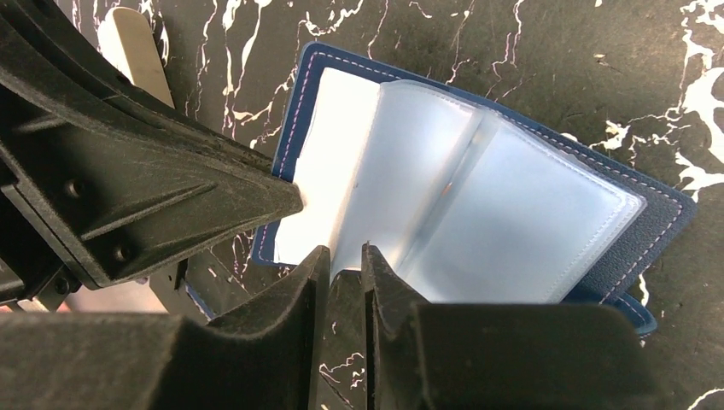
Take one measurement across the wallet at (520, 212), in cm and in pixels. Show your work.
Actual span ≈ 13.6 cm
Edges: (277, 149), (662, 249)
Span in the image = √((662 − 277)² + (249 − 149)²) = 398 px
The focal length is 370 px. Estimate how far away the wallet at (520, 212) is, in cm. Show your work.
Distance = focal length × actual span / span in the image = 370 × 13.6 / 398 = 12.6 cm
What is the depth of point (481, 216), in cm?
13.6
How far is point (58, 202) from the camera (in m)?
0.121
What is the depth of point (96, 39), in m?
0.365
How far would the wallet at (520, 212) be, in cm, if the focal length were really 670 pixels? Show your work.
Distance = focal length × actual span / span in the image = 670 × 13.6 / 398 = 22.9 cm
